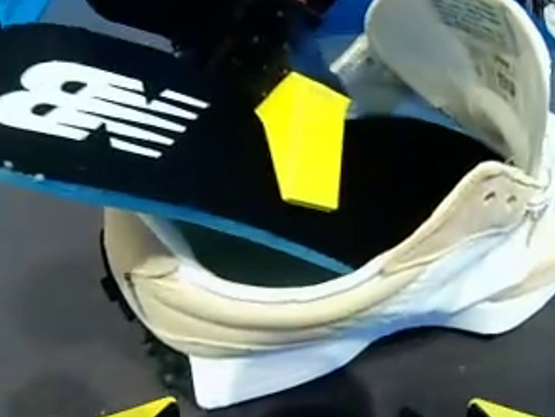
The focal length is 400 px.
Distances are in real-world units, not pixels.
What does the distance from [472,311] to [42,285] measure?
0.251m

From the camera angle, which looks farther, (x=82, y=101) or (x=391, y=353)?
(x=391, y=353)

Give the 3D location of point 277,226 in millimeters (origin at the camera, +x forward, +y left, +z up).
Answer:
(110, 0, -5)

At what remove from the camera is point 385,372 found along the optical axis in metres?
0.182

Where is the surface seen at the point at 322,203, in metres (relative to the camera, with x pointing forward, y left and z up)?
(0.119, -0.013, 0.001)

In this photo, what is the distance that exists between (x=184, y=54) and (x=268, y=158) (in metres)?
0.098

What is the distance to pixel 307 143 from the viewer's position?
0.392ft

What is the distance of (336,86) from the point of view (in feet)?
0.420

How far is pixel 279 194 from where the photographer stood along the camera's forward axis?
0.379ft

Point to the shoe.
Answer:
(444, 266)

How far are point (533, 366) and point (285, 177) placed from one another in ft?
0.572

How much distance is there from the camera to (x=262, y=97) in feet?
0.423

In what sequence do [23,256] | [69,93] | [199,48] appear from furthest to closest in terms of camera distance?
1. [23,256]
2. [199,48]
3. [69,93]

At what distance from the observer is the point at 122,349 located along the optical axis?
0.197 meters

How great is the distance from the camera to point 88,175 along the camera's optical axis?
0.083m

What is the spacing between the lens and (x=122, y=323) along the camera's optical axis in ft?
0.675

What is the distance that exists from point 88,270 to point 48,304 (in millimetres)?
35

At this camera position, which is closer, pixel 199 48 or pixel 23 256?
pixel 199 48
